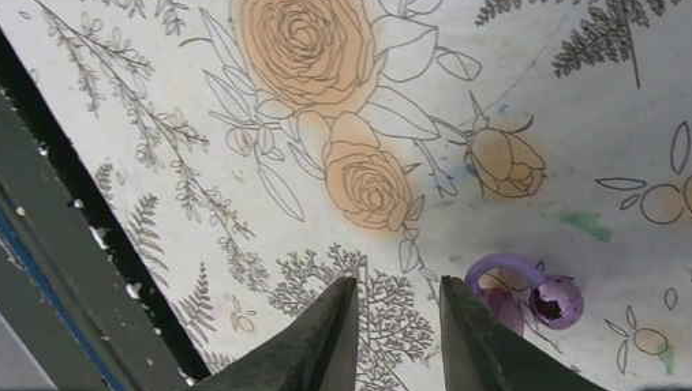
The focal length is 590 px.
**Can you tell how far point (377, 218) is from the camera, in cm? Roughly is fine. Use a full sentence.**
Along the camera's viewing axis, point (377, 218) is 16 cm out.

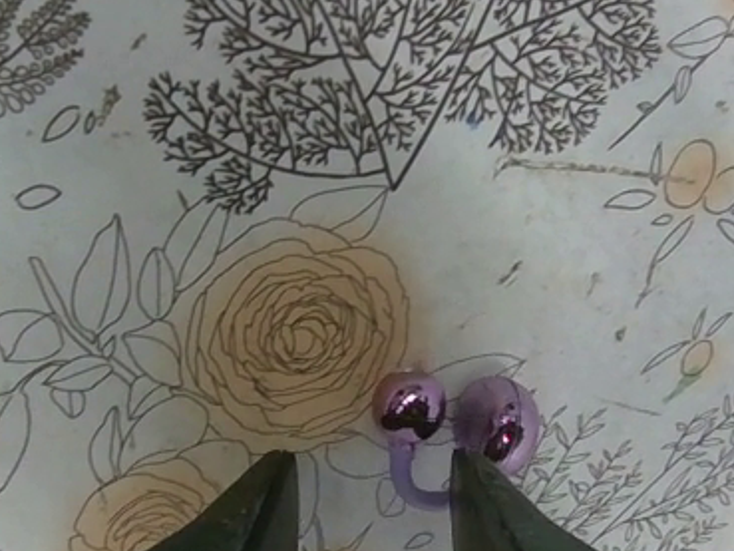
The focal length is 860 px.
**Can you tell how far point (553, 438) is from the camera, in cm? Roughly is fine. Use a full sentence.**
Along the camera's viewing axis, point (553, 438) is 17 cm out.

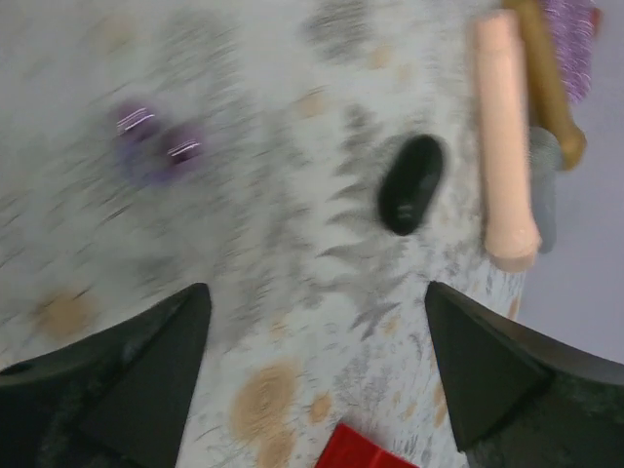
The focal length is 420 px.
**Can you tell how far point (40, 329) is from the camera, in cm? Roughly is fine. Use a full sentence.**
Along the camera's viewing axis, point (40, 329) is 13 cm out.

